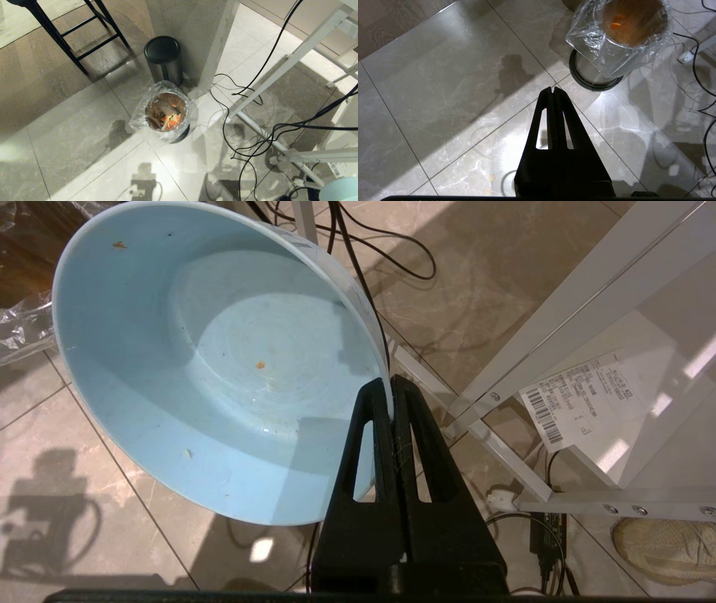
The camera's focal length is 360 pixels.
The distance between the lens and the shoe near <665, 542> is 64.7 centimetres.
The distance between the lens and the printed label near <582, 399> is 42.1 centimetres.
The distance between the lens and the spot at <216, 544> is 65.4 centimetres.
